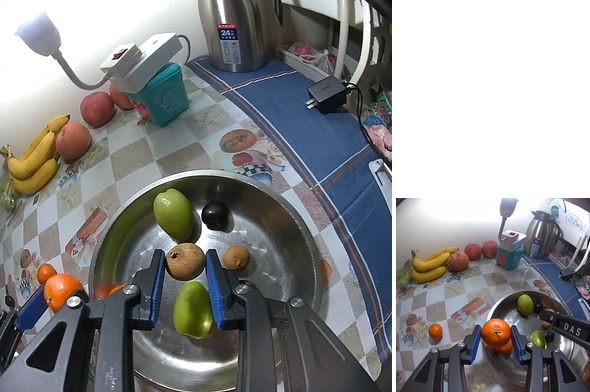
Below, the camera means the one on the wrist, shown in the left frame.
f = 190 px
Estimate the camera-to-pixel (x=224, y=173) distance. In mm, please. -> 186mm.
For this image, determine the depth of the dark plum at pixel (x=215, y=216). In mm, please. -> 182mm.
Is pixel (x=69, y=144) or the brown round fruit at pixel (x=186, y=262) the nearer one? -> The brown round fruit at pixel (x=186, y=262).
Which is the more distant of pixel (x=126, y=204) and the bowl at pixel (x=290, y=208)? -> Pixel (x=126, y=204).
